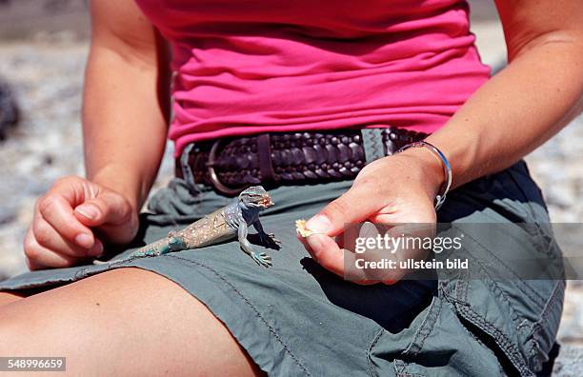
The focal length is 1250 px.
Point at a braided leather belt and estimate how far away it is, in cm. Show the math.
Pixel: (286, 158)
Edge pixels: (175, 169), (427, 135)
Size in the image = sqrt((427 - 175)**2 + (169 - 135)**2) = 254 px
Physical size ~ 26.8 cm
Depth = focal length * physical size / size in the image = 1250 * 26.8 / 254 = 131.9 cm
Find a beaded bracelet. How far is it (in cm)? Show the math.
Pixel: (445, 168)
Edge pixels: (421, 141), (447, 192)
Size in the image = sqrt((447 - 421)**2 + (192 - 141)**2) = 57 px
Physical size ~ 5.6 cm
Depth = focal length * physical size / size in the image = 1250 * 5.6 / 57 = 122.8 cm
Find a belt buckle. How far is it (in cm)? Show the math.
Pixel: (215, 175)
Edge pixels: (211, 148), (232, 195)
Size in the image = sqrt((232 - 211)**2 + (195 - 148)**2) = 51 px
Physical size ~ 5.7 cm
Depth = focal length * physical size / size in the image = 1250 * 5.7 / 51 = 139.7 cm
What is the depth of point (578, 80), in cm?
132.7
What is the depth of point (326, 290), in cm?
117.1
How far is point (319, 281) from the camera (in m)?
1.173
